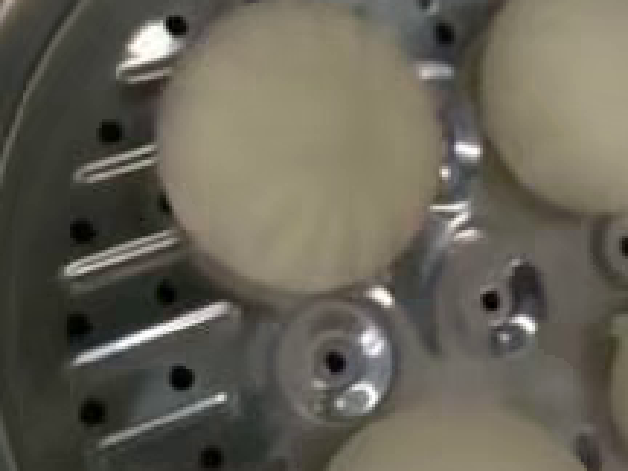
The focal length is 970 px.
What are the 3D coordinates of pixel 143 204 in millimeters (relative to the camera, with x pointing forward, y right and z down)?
(268, -45, -7)

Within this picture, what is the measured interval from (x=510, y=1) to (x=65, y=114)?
12.7 centimetres

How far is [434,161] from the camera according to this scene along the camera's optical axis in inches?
10.21

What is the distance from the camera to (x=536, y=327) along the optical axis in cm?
28.4

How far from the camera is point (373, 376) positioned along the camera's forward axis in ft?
0.887

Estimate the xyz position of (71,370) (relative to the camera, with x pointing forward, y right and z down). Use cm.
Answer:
(25.4, -6.2, 3.5)

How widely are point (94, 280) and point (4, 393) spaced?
4.2 centimetres

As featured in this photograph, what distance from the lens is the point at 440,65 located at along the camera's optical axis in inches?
11.61

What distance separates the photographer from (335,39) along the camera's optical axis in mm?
249

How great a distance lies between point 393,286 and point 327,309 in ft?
0.070

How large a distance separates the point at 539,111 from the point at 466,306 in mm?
59

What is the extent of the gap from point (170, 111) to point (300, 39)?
1.48 inches

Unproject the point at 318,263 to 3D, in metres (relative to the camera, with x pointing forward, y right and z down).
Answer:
(0.249, 0.002, 0.007)

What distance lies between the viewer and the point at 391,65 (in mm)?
254

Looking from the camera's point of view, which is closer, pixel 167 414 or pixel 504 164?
pixel 167 414

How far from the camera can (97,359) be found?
25.6cm

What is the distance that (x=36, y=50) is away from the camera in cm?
24.7

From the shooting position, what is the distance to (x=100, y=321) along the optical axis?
259 millimetres

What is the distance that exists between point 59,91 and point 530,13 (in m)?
0.129
